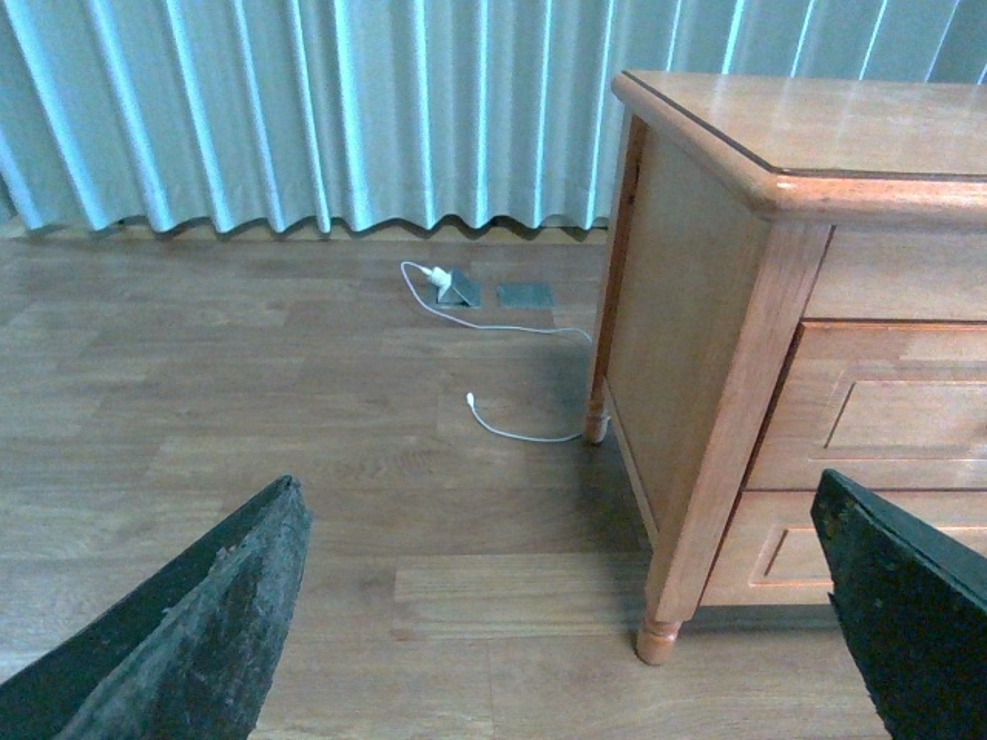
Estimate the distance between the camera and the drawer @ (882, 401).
43.6 centimetres
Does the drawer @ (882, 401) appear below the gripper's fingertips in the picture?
no
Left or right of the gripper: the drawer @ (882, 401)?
right
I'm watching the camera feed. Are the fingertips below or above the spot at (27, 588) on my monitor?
above
